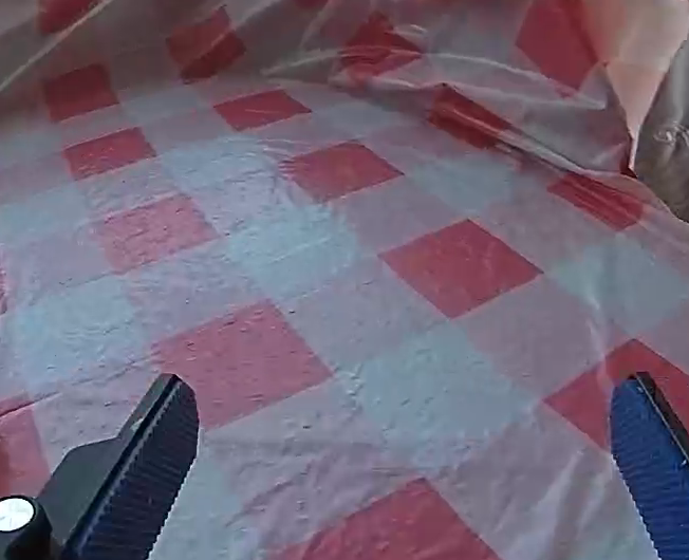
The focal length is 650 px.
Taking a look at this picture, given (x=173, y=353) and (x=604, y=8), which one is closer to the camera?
(x=173, y=353)

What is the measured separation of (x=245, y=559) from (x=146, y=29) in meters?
0.45

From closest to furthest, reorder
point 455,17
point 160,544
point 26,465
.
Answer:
point 160,544 < point 26,465 < point 455,17

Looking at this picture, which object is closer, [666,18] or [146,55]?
[666,18]

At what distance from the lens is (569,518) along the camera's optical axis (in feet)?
0.63

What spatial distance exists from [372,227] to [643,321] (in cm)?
14.0

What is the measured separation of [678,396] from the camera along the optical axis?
0.23 metres

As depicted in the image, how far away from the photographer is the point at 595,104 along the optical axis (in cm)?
33.0

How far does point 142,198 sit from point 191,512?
21.0cm

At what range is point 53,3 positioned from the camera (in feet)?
1.57

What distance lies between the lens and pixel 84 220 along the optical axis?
34.4cm

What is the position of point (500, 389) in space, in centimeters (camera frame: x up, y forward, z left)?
(-4.2, 23.9, -5.8)

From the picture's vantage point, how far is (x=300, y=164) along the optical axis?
1.258 ft

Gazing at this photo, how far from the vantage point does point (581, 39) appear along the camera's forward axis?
0.33 meters

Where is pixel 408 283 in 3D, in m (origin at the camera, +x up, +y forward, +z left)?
(-0.002, 0.292, -0.029)

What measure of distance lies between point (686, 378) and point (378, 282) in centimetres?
14.0

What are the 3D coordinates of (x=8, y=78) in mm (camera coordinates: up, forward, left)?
(156, 462, 277)

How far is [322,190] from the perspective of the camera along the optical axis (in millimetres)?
357

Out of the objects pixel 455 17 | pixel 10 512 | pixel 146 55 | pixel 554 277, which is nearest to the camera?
pixel 10 512

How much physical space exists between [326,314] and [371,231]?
6.6cm

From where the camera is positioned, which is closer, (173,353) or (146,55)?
(173,353)

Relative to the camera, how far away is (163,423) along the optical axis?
100 millimetres

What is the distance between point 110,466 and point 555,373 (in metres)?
0.19
